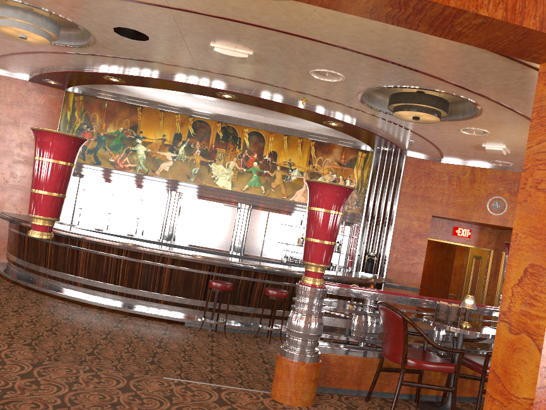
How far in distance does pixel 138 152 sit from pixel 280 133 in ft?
9.40

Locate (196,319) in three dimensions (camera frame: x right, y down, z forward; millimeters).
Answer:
(-1130, 1690, 8253)

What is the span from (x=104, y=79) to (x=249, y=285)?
13.6 feet

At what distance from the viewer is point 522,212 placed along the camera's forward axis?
215cm

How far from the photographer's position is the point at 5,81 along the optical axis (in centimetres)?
1063

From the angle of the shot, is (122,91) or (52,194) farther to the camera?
(122,91)

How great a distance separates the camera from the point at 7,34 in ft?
23.4

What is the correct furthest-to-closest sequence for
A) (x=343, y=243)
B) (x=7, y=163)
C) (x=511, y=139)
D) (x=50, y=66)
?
(x=343, y=243) → (x=7, y=163) → (x=50, y=66) → (x=511, y=139)

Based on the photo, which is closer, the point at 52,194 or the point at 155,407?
the point at 155,407

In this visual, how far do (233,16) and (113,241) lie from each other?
4.04m

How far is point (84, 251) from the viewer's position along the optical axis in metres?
8.52

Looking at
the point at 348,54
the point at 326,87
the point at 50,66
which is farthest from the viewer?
the point at 50,66

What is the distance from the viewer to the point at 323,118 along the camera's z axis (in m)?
9.23

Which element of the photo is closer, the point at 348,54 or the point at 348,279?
the point at 348,54

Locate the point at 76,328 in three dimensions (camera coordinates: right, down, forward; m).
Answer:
(-2.39, 1.51, 6.83)

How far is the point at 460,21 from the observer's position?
1947mm

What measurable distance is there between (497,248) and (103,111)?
8.72m

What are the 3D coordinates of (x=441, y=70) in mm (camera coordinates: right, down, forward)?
(1804, -1444, 5987)

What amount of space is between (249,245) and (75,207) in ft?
11.6

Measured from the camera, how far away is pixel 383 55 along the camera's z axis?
587 centimetres

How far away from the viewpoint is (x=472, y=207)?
11153 millimetres

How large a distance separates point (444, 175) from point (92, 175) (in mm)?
7067

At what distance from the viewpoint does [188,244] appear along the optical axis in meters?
11.4
